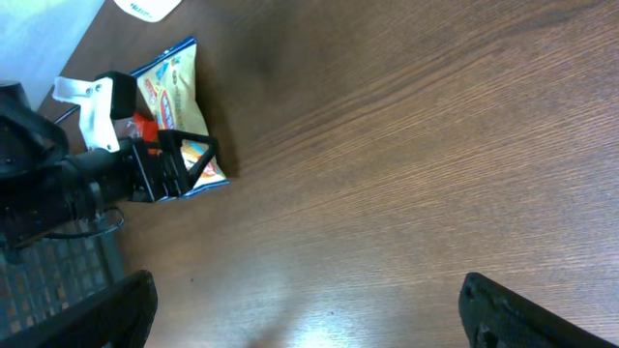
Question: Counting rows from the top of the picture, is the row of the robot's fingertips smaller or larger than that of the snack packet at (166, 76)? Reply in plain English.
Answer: The row number is larger for the robot's fingertips.

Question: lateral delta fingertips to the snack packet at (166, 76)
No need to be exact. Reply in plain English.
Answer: 204 millimetres to the left, roughly.

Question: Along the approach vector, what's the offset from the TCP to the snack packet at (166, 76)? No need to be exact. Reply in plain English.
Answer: Approx. 393 millimetres.

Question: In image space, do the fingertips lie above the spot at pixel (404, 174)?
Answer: No.

